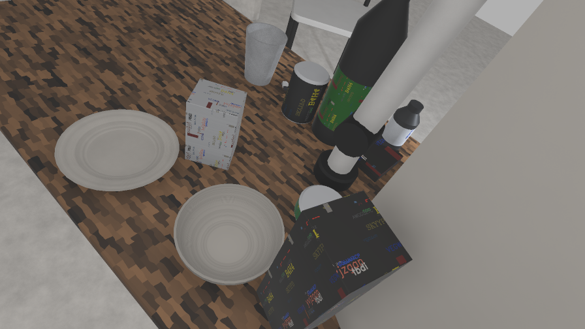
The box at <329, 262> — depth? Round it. 23 centimetres
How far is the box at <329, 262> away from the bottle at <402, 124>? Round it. 47 centimetres
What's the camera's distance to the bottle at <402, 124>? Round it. 63 centimetres
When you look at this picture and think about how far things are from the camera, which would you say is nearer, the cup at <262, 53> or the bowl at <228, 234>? the bowl
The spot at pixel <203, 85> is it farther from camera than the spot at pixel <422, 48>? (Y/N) Y
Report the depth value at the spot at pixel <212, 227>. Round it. 45 centimetres
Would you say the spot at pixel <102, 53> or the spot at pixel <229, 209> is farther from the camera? the spot at pixel <102, 53>
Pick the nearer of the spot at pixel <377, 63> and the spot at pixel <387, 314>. the spot at pixel <387, 314>
